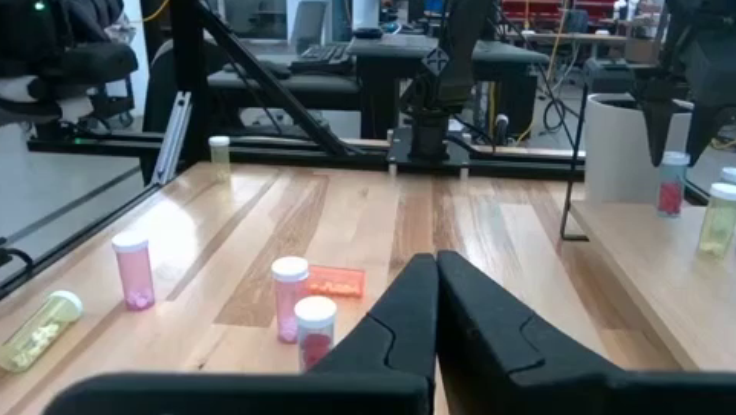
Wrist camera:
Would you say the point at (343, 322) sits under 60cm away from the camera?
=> Yes.
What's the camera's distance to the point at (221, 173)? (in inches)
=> 30.4in.
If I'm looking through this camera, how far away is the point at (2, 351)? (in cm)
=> 36.7cm.
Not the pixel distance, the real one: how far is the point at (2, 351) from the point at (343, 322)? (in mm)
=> 249mm.
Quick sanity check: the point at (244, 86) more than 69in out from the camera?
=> No.
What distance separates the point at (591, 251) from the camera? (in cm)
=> 55.4cm.
